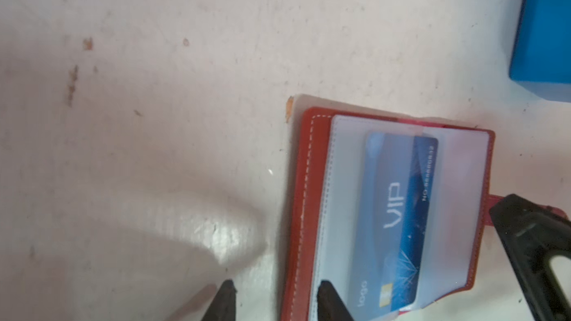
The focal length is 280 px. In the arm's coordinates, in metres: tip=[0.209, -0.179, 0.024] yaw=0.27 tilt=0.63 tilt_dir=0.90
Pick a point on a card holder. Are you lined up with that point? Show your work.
Card holder: at (310, 219)
Spot straight below the gripper: (253, 275)
Offset right in the image: about 0.020 m
Offset up in the image: about 0.020 m
Image right, in the arm's axes = (cos(yaw), sin(yaw)) = (cos(0.27), sin(0.27)) = (0.964, 0.267)
Image up, in the arm's axes = (-sin(yaw), cos(yaw)) = (-0.267, 0.964)
Move = offset right * image right + offset up * image up = 0.020 * (0.964, 0.267) + 0.020 * (-0.267, 0.964) = (0.014, 0.025) m
New position = tip + move = (0.209, -0.179) + (0.014, 0.025) = (0.223, -0.154) m
Length of the move = sqrt(0.014^2 + 0.025^2) = 0.029 m
Lined up (within 0.02 m)? 0.029 >= 0.02, so no
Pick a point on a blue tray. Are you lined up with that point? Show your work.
Blue tray: at (562, 7)
Spot straight below the gripper: (253, 275)
Offset right in the image: about 0.201 m
Offset up in the image: about 0.121 m
Image right, in the arm's axes = (cos(yaw), sin(yaw)) = (cos(0.27), sin(0.27)) = (0.964, 0.267)
Image up, in the arm's axes = (-sin(yaw), cos(yaw)) = (-0.267, 0.964)
Move = offset right * image right + offset up * image up = 0.201 * (0.964, 0.267) + 0.121 * (-0.267, 0.964) = (0.161, 0.170) m
New position = tip + move = (0.209, -0.179) + (0.161, 0.170) = (0.370, -0.009) m
Length of the move = sqrt(0.161^2 + 0.170^2) = 0.234 m
Lined up (within 0.02 m)? 0.234 >= 0.02, so no
